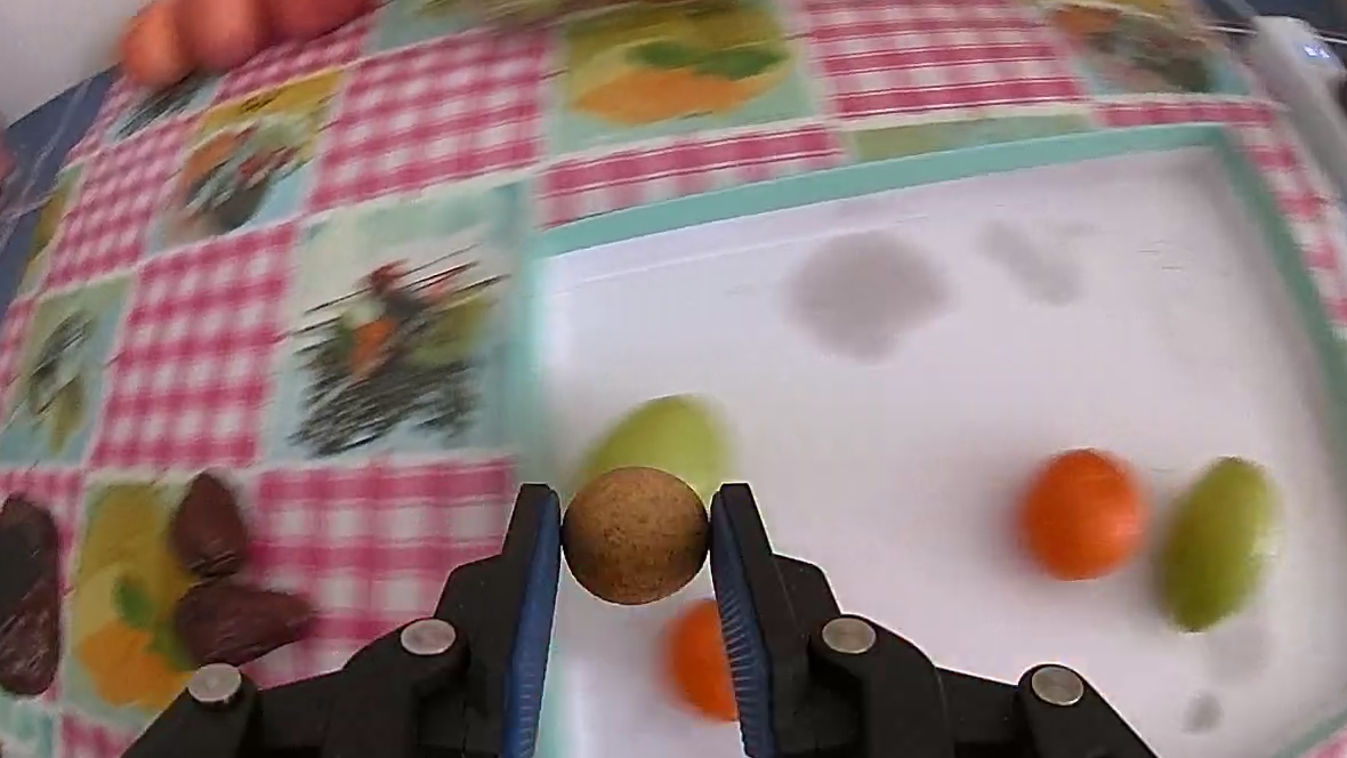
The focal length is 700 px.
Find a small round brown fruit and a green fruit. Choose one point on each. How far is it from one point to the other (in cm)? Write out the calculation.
Small round brown fruit: at (632, 532), depth: about 11.3 cm
Green fruit: at (677, 435), depth: about 19.1 cm
Difference in the image plane: about 1.4 cm
Depth difference = 19.1 - 11.3 = 7.8 cm
Straight-line distance = sqrt(difference in the image plane^2 + depth difference^2) = sqrt(1.4^2 + 7.8^2) = 7.9 cm
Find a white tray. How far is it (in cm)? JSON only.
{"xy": [1121, 296], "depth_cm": 21.3}
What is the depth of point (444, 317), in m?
0.273
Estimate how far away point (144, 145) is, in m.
0.391
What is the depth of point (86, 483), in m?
0.271
